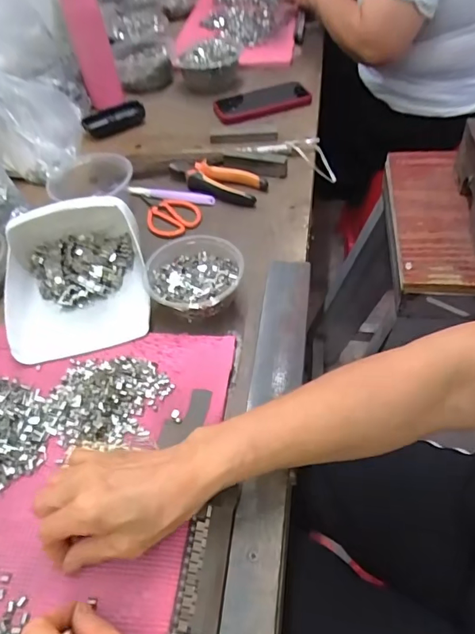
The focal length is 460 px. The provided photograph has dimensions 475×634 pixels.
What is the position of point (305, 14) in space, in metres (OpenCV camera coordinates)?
(0.163, -0.730, 1.108)

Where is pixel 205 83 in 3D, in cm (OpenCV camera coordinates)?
(-6.3, -46.4, 91.4)

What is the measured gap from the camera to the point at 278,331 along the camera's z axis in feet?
1.605

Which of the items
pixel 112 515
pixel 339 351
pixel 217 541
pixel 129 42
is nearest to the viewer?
pixel 112 515

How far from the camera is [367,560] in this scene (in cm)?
53.0

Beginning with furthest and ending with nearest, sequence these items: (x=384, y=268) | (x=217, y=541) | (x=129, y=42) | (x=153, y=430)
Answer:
(x=129, y=42), (x=384, y=268), (x=153, y=430), (x=217, y=541)

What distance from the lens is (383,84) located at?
104.9 centimetres

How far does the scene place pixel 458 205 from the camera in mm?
649

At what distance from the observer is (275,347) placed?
472 mm

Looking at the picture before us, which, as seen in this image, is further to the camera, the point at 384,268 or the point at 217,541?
the point at 384,268

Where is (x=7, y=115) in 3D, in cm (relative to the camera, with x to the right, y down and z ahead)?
(-35.3, -31.0, 70.7)

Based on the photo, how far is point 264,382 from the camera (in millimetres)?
449

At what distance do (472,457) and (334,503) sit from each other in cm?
16.8

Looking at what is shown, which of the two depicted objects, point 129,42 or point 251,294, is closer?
point 251,294

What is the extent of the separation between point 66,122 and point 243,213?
0.382 meters

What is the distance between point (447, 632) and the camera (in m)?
0.448

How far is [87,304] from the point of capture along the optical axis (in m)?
0.528

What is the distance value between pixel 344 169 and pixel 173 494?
1.228 metres

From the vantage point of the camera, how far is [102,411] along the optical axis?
42.4cm

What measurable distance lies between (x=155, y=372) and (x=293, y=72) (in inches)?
33.52

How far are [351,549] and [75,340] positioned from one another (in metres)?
0.400

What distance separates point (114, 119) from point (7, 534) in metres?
0.698
